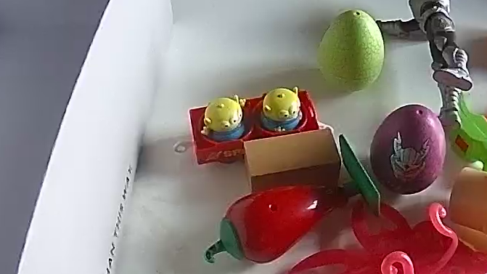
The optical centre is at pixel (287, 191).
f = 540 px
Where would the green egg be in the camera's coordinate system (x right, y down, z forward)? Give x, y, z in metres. (0.054, -0.097, 0.361)
